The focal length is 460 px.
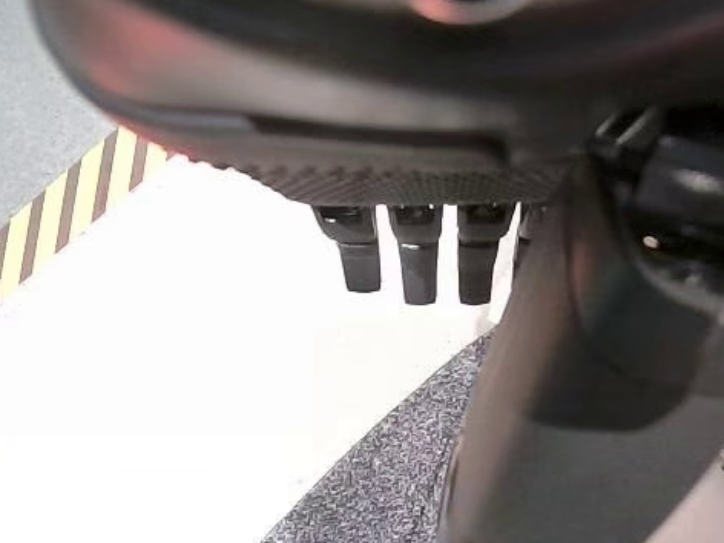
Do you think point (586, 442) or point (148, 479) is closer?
point (586, 442)

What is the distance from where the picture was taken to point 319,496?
1.607 feet

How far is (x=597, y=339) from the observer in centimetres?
5.8

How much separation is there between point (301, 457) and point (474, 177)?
0.494 metres

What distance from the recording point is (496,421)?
3.04 inches

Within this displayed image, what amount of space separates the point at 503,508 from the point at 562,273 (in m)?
0.048

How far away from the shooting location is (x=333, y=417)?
0.507 meters

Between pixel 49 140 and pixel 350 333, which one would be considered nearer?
pixel 350 333

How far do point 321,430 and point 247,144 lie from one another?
1.575 ft

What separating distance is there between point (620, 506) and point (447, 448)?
16.83 inches

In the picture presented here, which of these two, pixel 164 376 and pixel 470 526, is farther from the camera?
pixel 164 376

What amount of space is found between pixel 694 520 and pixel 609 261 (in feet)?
0.361

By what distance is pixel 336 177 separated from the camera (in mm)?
79

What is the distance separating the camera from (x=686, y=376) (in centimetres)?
5.4

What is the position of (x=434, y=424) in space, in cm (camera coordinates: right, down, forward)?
(7.7, 16.3, 47.4)

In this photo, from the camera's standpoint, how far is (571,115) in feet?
0.177

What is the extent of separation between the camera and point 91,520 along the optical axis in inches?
21.62

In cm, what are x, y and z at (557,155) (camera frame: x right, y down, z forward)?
(2.6, -1.5, 6.0)

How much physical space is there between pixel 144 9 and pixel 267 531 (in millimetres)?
548

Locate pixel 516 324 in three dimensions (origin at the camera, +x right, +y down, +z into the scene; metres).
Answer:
(0.025, 0.009, 0.072)

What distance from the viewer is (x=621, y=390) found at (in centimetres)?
5.9

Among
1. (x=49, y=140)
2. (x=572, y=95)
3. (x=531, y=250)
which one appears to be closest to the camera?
(x=572, y=95)

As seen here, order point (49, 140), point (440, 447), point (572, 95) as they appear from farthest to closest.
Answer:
1. point (49, 140)
2. point (440, 447)
3. point (572, 95)
